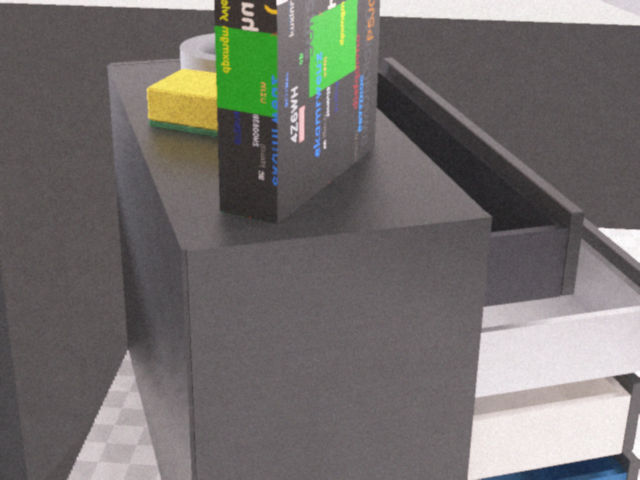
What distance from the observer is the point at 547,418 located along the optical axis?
987 mm

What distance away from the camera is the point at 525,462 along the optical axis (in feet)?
3.29

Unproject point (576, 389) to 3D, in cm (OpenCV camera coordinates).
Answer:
(25.9, 15.1, 108.9)

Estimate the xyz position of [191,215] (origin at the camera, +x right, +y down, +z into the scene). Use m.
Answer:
(-0.102, -0.019, 0.853)

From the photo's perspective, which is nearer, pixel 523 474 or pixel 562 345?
pixel 562 345

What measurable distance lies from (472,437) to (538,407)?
0.07 meters

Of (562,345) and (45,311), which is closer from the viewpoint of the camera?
(562,345)

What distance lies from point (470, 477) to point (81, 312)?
1957 mm

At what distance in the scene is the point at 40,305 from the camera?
2.83 m

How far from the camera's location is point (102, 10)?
18.695 ft

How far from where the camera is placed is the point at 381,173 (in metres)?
0.94

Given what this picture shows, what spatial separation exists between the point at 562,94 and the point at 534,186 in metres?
3.70

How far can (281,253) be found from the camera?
81.8cm

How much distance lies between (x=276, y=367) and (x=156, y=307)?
190 mm

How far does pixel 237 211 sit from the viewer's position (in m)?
0.85

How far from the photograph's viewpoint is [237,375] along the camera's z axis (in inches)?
33.58

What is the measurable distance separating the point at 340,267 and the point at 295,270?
0.119 ft

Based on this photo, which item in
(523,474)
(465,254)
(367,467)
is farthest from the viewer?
(523,474)

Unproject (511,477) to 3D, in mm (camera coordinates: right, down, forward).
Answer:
(202, 250, 1137)

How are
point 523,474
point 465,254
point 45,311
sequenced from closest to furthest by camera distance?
point 465,254 → point 523,474 → point 45,311

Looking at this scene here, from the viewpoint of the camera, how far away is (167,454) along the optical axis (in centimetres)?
105.3

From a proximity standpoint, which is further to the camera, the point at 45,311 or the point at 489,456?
the point at 45,311

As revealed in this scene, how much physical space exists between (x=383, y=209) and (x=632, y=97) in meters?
3.88
